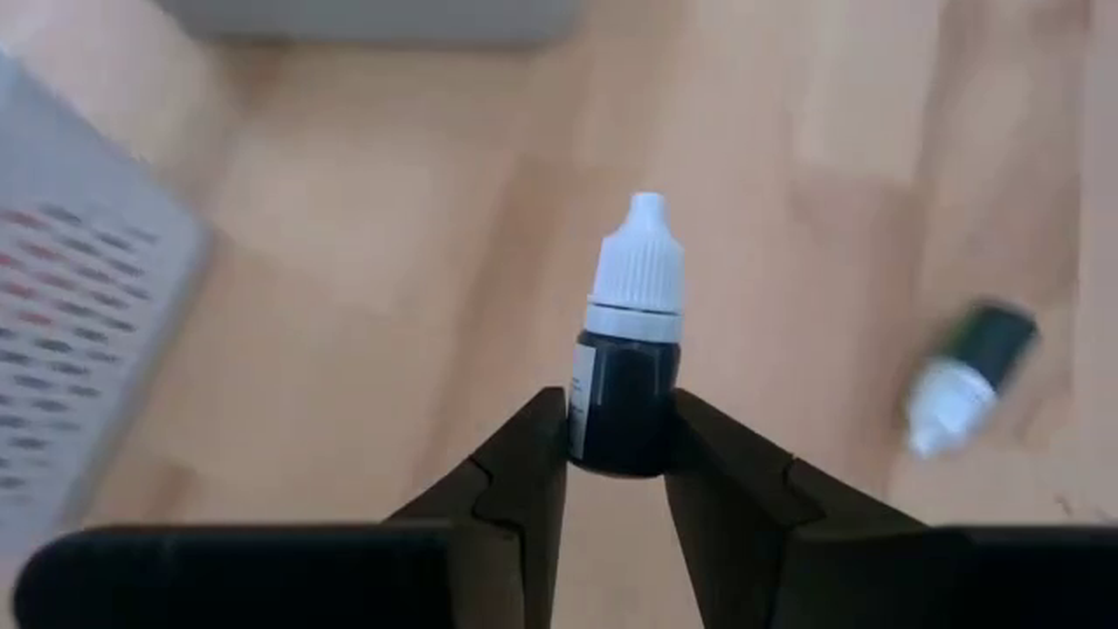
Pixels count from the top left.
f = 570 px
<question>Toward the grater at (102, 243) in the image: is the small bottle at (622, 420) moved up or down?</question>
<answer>Up.</answer>
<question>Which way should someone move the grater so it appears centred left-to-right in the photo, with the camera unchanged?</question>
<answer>Right.</answer>
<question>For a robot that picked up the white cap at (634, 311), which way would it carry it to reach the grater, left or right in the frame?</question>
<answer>Left.</answer>
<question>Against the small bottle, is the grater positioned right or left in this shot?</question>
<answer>Left.</answer>
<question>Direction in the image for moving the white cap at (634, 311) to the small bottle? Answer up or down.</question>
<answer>Down.</answer>
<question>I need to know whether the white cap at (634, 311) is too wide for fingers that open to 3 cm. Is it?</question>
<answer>No.</answer>
